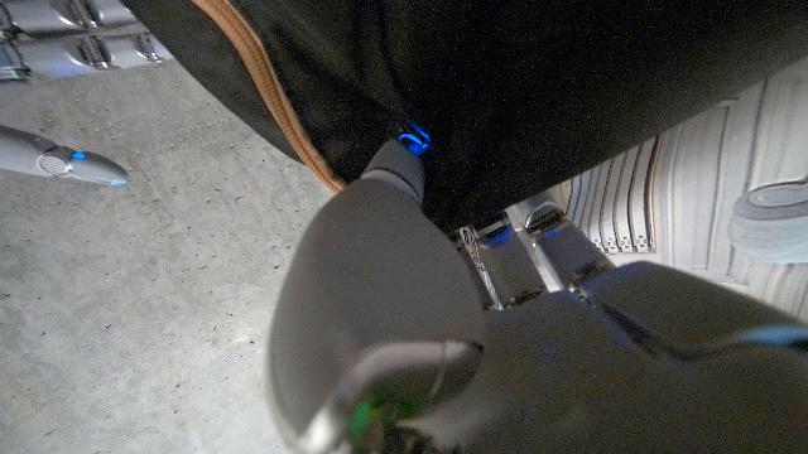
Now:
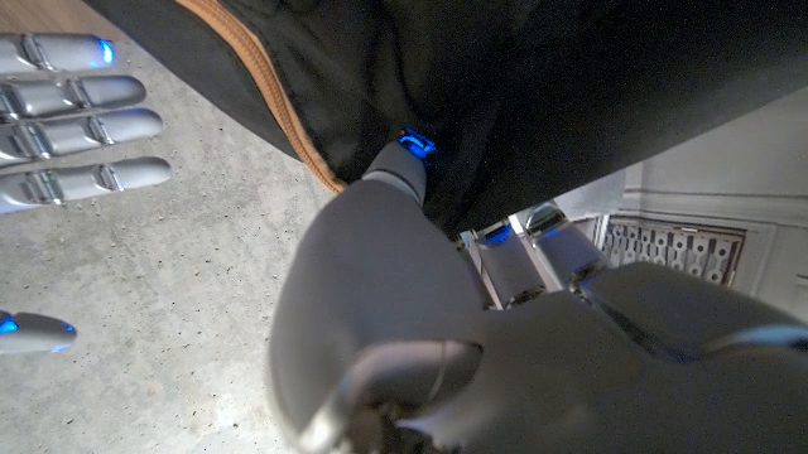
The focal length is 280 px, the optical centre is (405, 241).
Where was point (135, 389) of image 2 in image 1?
[162, 302]
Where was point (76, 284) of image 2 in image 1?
[101, 204]
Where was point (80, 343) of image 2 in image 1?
[110, 257]
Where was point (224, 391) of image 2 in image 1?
[240, 311]
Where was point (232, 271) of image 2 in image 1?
[241, 201]
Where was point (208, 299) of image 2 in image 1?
[220, 226]
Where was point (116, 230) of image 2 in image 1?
[132, 154]
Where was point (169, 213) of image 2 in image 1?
[179, 142]
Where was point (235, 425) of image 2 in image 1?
[251, 342]
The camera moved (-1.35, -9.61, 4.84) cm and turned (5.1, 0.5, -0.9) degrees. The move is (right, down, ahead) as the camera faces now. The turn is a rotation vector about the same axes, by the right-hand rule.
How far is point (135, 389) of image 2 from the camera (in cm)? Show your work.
In image 1: (162, 302)
Lens distortion: small, but non-square pixels can throw off triangulation
Depth ≈ 54.2 cm
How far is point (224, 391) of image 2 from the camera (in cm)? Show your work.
In image 1: (240, 311)
Lens distortion: small, but non-square pixels can throw off triangulation
Depth ≈ 62.9 cm
